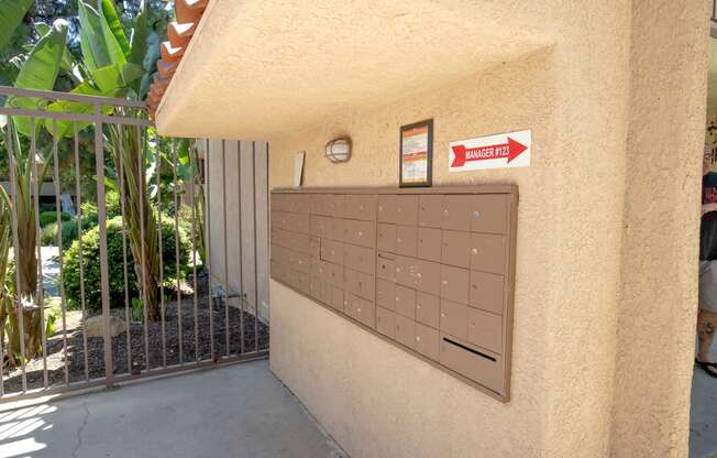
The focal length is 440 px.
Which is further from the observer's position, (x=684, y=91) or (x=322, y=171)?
(x=322, y=171)

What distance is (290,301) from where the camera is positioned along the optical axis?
434 centimetres

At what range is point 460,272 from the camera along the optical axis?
2.13m

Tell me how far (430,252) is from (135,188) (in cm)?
507

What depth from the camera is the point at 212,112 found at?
309 cm

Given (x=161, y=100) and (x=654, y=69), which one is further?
(x=161, y=100)

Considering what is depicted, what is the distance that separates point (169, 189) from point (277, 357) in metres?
7.12

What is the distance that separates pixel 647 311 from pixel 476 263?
27.9 inches

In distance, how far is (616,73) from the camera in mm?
1868

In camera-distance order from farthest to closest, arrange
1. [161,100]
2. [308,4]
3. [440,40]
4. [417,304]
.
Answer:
[161,100] > [417,304] > [440,40] > [308,4]

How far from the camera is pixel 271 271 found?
4746 mm

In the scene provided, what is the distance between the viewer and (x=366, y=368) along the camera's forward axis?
306 centimetres

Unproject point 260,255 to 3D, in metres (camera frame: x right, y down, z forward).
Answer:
(-1.49, 0.41, 6.73)

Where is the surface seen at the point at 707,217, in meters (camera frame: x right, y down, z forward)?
(2.72, -0.09, 3.46)

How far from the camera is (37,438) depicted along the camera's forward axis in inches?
139

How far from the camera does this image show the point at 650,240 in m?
1.83

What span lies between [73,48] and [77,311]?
986cm

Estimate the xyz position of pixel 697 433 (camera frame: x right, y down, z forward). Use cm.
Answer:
(226, 136, 296)

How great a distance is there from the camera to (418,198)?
241cm

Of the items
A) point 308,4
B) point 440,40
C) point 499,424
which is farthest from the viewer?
point 499,424

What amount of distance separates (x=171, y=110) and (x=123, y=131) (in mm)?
3350

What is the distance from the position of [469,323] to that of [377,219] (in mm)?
945

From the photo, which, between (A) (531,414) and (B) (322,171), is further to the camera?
(B) (322,171)
